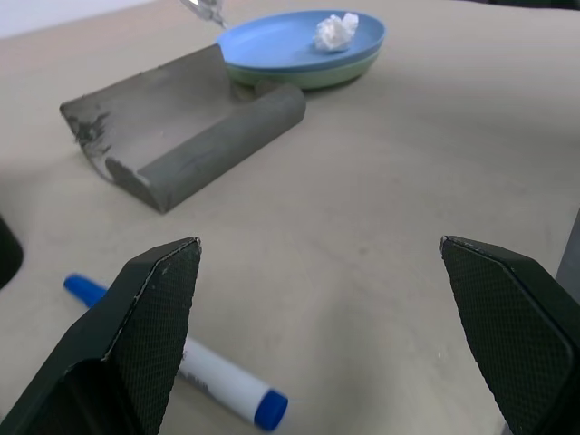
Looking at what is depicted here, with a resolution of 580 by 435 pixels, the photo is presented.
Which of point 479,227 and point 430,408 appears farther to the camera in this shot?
point 479,227

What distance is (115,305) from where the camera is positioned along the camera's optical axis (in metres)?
0.066

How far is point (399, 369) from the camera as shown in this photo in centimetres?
14.3

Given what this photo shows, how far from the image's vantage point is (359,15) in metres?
0.420

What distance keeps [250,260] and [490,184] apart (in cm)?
15.9

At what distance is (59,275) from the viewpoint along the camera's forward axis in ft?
0.627

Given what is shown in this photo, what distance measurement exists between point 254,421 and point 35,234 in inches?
7.12

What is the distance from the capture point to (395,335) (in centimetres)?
15.3

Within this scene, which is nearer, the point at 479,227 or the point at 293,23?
the point at 479,227

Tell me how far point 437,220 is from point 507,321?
0.458 feet

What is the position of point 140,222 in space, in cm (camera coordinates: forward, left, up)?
(22.1, 9.2, -0.4)

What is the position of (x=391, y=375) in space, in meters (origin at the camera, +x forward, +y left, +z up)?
(0.141, -0.040, -0.063)

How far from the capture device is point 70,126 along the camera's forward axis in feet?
0.804

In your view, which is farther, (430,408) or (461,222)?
(461,222)

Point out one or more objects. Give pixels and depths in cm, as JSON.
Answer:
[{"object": "crumpled white paper wad", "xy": [335, 29], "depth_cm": 38.5}, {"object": "mint green plate", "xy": [307, 78], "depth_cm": 33.8}, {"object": "light blue plate", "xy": [300, 45], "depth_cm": 42.5}]

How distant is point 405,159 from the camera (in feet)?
0.830

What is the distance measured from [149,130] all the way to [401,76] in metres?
0.245

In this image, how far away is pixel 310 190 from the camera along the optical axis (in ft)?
0.768
